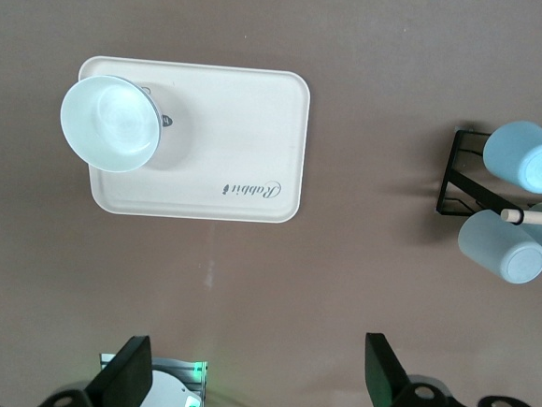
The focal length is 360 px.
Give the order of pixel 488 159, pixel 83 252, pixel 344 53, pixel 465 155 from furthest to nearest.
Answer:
pixel 83 252
pixel 465 155
pixel 344 53
pixel 488 159

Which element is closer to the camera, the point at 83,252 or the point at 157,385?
the point at 83,252

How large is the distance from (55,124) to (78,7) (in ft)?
0.519

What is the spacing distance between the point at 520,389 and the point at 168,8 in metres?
0.923

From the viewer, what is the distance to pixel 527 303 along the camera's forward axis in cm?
63.3

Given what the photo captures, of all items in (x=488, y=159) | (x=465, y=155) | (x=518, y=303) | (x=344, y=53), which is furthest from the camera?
(x=518, y=303)

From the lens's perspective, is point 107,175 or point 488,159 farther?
point 107,175

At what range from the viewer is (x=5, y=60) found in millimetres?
482

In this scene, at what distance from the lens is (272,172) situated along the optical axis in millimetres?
538

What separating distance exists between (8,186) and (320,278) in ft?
1.635

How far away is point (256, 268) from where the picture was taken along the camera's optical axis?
0.601 m

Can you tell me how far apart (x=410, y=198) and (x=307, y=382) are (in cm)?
40.6

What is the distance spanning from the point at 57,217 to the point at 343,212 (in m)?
0.442

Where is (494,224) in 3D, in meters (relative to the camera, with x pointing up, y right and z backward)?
(-0.026, 0.282, -0.443)

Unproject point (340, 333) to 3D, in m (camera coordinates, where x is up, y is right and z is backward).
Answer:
(-0.236, 0.127, -0.652)

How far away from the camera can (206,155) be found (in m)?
0.528

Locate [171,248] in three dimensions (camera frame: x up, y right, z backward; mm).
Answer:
(-72, -159, -585)

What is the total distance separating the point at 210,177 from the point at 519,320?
2.008ft

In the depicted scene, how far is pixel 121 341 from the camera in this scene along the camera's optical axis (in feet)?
2.141

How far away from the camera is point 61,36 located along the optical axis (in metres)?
0.472

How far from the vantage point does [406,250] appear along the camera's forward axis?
591 millimetres

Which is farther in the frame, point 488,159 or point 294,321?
point 294,321

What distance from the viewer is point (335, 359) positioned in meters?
0.674
